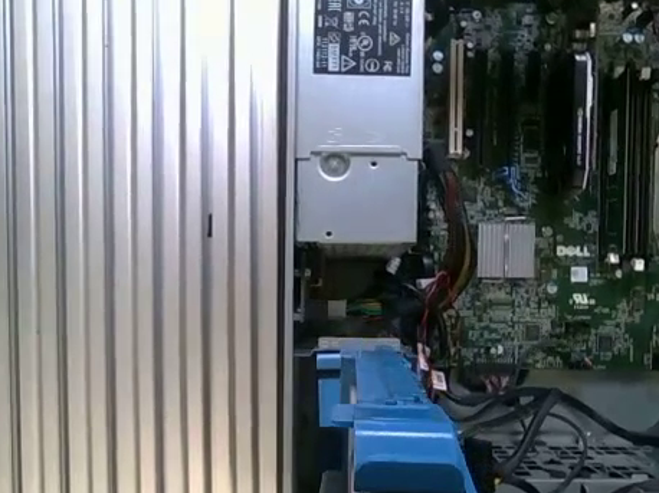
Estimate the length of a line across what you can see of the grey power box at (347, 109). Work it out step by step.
Physical size ≈ 6.5 cm
Edges: (297, 109), (422, 111)
Apparent size = √((422 - 297)² + (111 - 109)²) = 125 px
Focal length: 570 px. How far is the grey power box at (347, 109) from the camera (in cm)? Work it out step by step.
Distance from the camera = focal length × physical size / apparent size = 570 × 6.5 / 125 = 29.6 cm
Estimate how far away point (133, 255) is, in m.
0.449
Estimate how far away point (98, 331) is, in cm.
44.8
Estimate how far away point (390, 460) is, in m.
0.107
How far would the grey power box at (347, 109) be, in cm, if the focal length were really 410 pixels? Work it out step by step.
Distance from the camera = focal length × physical size / apparent size = 410 × 6.5 / 125 = 21.3 cm
